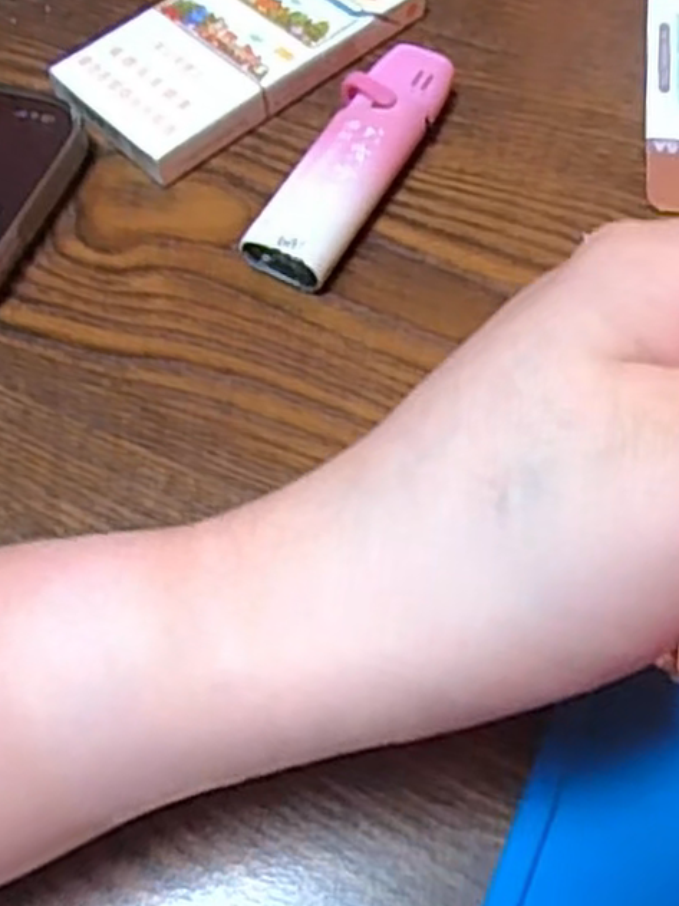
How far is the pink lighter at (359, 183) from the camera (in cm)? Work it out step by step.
Edges: (426, 48), (274, 277)
Physical size ≈ 7.5 cm
Size in pixels = sqrt((426 - 274)^2 + (277 - 48)^2) = 275 px
Focal length ≈ 1030 px
Distance from the camera = focal length * physical size / size in pixels = 1030 * 7.5 / 275 = 28.1 cm
